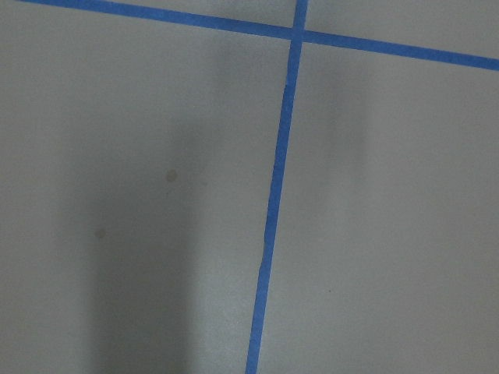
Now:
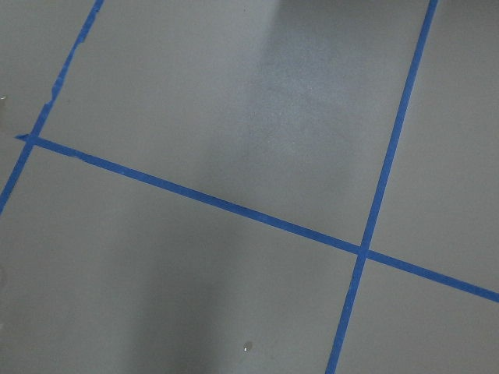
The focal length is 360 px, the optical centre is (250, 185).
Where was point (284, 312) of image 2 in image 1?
[208, 128]
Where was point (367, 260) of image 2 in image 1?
[303, 44]
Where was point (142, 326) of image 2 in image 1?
[38, 175]
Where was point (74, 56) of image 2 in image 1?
out of view
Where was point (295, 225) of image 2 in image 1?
[203, 15]
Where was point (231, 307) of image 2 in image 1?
[142, 133]
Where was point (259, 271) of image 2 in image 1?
[168, 83]
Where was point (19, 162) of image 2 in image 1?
out of view
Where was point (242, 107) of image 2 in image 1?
out of view
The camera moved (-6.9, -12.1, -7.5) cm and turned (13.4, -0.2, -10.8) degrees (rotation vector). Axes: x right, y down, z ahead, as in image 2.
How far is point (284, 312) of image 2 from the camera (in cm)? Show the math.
In image 1: (208, 128)
Lens distortion: small
Corrected for the turn = (208, 128) rotated by (-13.4, 0.2, 10.8) degrees = (213, 206)
Shift in y = 206 − 312 = -106 px
Pixels from centre = 206 − 185 = 21 px
Depth = (focal length × move down − pixels from centre × move ahead) / shift = (360 × (-12.1) − 21 × (-7.5)) / (-106) = (-4356 − (-157.5)) / (-106) = -4198.5 / (-106) = 39.6 cm
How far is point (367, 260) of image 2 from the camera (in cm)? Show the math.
In image 1: (303, 44)
Lens distortion: small
Corrected for the turn = (303, 44) rotated by (-13.4, 0.2, 10.8) degrees = (318, 146)
Shift in y = 146 − 260 = -114 px
Pixels from centre = 146 − 185 = -39 px
Depth = (focal length × move down − pixels from centre × move ahead) / shift = (360 × (-12.1) − (-39) × (-7.5)) / (-114) = (-4356 − 292.5) / (-114) = -4648.5 / (-114) = 40.8 cm
